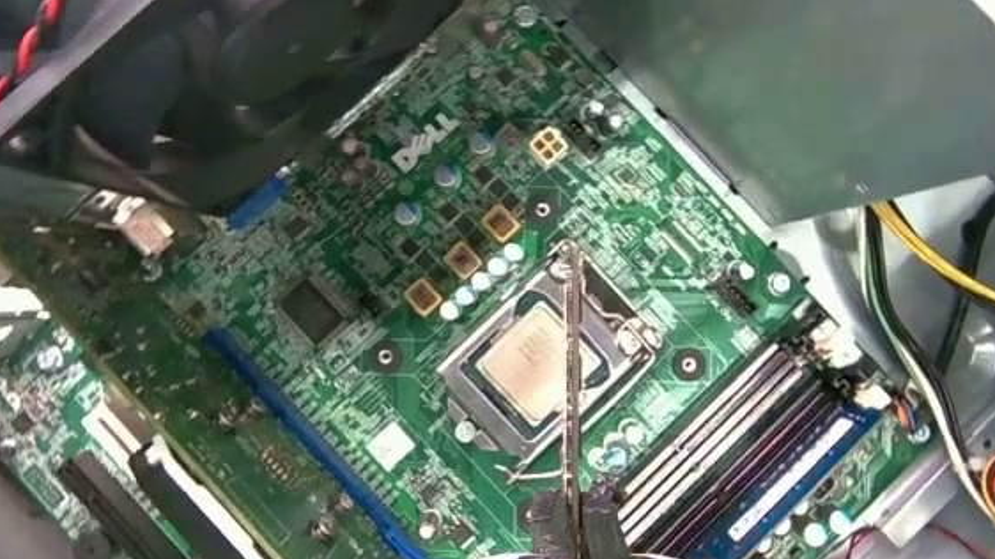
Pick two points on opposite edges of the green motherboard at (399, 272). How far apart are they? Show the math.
Actual size ~ 17.9 cm
Opposite edges: (186, 463), (609, 84)
Size in the image = sqrt((609 - 186)**2 + (463 - 84)**2) = 568 px
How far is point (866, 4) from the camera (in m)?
0.132
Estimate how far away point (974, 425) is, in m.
0.255
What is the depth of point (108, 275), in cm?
20.9
